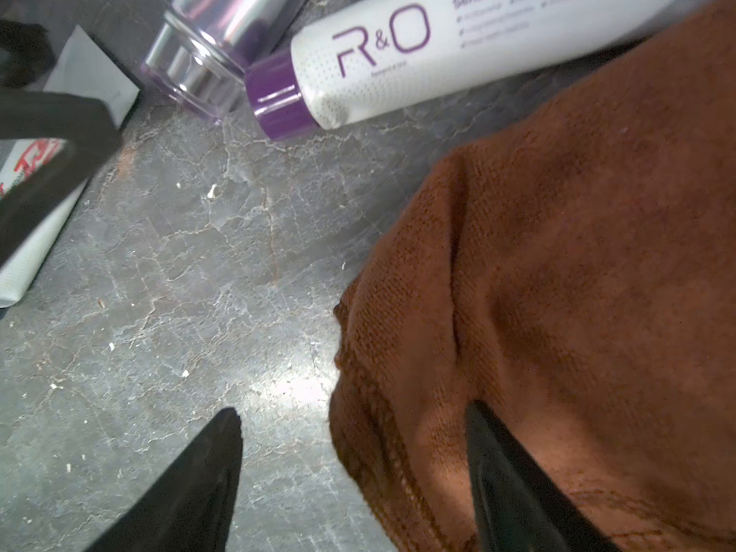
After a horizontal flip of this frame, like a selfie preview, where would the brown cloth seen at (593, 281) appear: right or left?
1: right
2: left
2

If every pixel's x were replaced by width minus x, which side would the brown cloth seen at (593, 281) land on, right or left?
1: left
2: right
1

